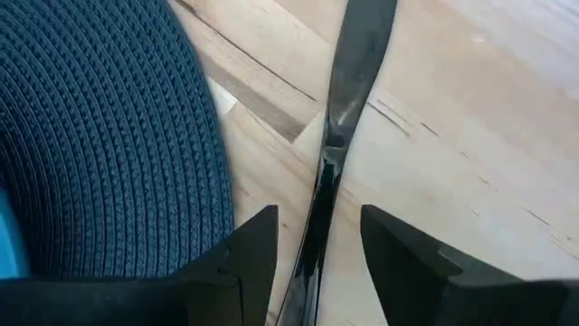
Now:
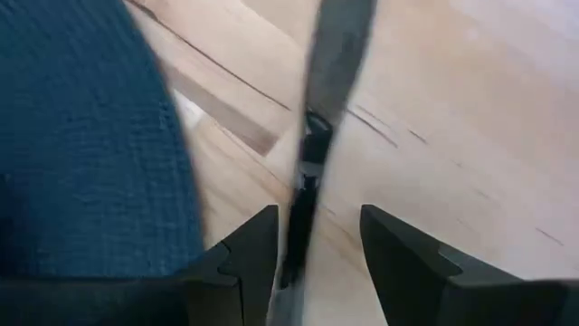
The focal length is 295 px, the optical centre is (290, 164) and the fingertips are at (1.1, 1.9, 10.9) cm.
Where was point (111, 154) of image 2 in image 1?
[150, 135]
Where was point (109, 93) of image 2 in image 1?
[149, 80]
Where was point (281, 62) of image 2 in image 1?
[310, 58]
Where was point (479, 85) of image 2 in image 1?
[485, 85]
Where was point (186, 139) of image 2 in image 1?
[220, 124]
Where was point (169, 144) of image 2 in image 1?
[204, 128]
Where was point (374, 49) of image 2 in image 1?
[394, 50]
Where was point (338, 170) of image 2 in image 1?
[358, 158]
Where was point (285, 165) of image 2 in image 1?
[311, 150]
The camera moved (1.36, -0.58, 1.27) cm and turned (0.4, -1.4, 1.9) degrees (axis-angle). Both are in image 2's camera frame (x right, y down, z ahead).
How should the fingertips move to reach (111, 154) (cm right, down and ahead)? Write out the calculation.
In image 1: (150, 135)
Lens distortion: small
With the camera's turn undone = (150, 135) rotated by (-0.4, 1.4, -1.9) degrees = (158, 142)
Disparity in x = 158 - 111 = 47 px
Pixels from centre = 158 - 290 = -132 px
Depth = (focal length * move right - pixels from centre * move ahead) / disparity = (295 * 1.36 - (-132) * 1.27) / 47 = (401.2 - (-167.64)) / 47 = 568.84 / 47 = 12.1 cm
Right of the camera = (x - centre x) * depth / focal length = (111 - 290) * 12.1 / 295 = -7.3 cm
Down from the camera = (y - centre y) * depth / focal length = (154 - 164) * 12.1 / 295 = -0.4 cm
Offset = (right, down, depth) - fingertips = (-7.3, -0.4, 12.1) - (1.1, 1.9, 10.9) = (-8.4, -2.3, 1.2) cm
Between the fingers? no
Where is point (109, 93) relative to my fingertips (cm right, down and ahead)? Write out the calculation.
In image 1: (149, 80)
Lens distortion: small
With the camera's turn undone = (149, 80) rotated by (-0.4, 1.4, -1.9) degrees = (155, 88)
Disparity in x = 155 - 109 = 46 px
Pixels from centre = 155 - 290 = -135 px
Depth = (focal length * move right - pixels from centre * move ahead) / disparity = (295 * 1.36 - (-135) * 1.27) / 46 = (401.2 - (-171.45)) / 46 = 572.65 / 46 = 12.4 cm
Right of the camera = (x - centre x) * depth / focal length = (109 - 290) * 12.4 / 295 = -7.6 cm
Down from the camera = (y - centre y) * depth / focal length = (93 - 164) * 12.4 / 295 = -3.0 cm
Offset = (right, down, depth) - fingertips = (-7.6, -3.0, 12.4) - (1.1, 1.9, 10.9) = (-8.7, -4.9, 1.5) cm
Between the fingers? no
